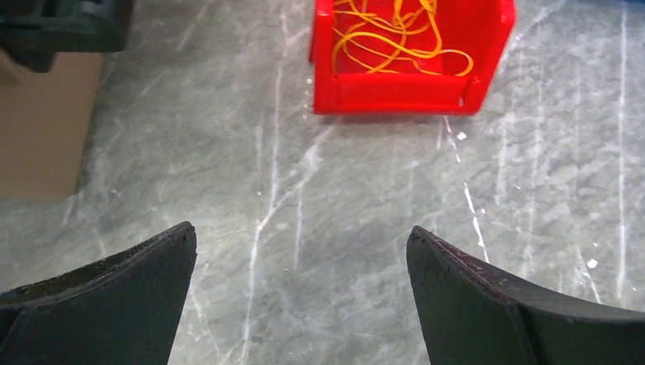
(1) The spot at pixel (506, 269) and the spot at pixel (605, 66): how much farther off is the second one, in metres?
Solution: 0.042
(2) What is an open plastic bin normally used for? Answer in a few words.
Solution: Storing or sorting small items.
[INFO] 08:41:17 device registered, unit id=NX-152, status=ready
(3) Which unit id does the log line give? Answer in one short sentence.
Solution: The unit id is NX-152.
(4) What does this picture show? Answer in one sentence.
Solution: Two black gripper fingers reach over a grey, white-streaked surface, with a red container of yellow cord at the top and a brown object and a dark object at the upper left.
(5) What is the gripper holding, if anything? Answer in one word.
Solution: Nothing
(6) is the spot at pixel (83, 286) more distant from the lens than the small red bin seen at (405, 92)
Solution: nope
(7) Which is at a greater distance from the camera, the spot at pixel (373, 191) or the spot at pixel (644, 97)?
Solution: spot at pixel (644, 97)
